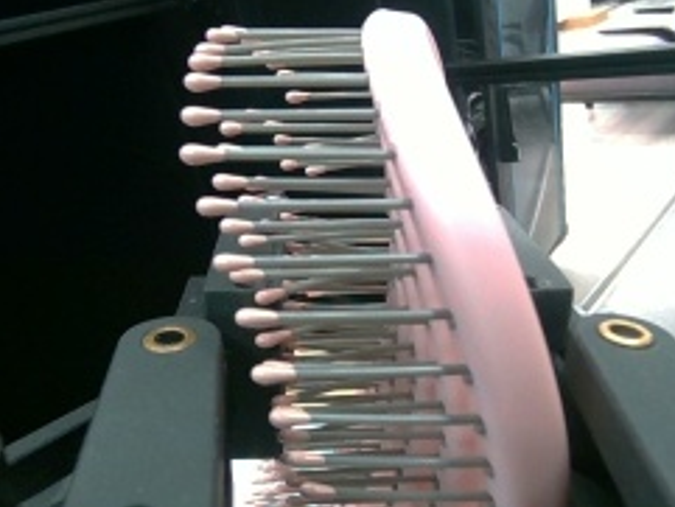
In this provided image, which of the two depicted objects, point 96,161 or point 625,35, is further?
point 625,35

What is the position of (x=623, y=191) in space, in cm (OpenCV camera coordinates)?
(116.0, -25.0, 250.7)

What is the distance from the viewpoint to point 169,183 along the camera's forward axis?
1323mm

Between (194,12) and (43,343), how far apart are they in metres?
0.737

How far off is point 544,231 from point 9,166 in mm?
1560

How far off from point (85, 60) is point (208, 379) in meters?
1.219

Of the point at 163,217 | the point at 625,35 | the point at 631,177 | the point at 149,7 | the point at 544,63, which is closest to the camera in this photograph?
the point at 544,63

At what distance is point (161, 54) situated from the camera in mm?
1243

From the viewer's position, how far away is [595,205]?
2.449 m

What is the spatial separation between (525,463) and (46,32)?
46.56 inches

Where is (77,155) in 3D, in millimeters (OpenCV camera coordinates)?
(-505, -189, 1162)

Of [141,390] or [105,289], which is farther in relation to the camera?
[105,289]

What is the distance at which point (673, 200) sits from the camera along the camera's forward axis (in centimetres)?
234.1

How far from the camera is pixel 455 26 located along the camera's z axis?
129.4 cm

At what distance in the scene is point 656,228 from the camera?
217.5 centimetres

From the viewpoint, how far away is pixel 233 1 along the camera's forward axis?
46.40 inches

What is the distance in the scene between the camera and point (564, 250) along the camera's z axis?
2167 millimetres

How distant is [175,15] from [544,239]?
4.396 feet

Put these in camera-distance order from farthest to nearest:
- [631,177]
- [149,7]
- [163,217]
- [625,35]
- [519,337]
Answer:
[625,35], [631,177], [163,217], [149,7], [519,337]

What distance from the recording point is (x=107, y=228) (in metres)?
1.238

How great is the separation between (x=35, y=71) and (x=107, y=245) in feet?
1.184

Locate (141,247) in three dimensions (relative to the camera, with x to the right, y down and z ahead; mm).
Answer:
(-422, -12, 1298)

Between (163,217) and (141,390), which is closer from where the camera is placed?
(141,390)
